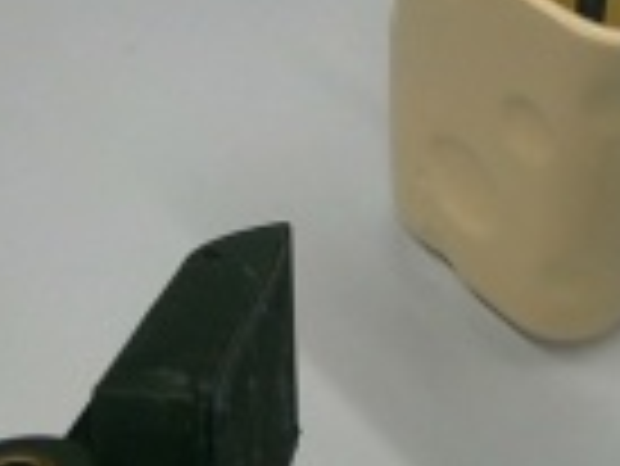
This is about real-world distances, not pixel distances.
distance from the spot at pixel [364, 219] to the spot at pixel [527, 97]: 4.1 inches
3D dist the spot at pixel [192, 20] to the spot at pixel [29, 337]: 5.7 inches
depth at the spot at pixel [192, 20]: 14.8 inches
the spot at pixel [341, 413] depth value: 10.2 inches
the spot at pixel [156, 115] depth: 13.4 inches
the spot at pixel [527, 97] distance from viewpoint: 8.2 inches
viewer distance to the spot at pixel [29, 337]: 11.2 inches
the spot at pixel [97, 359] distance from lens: 10.9 inches
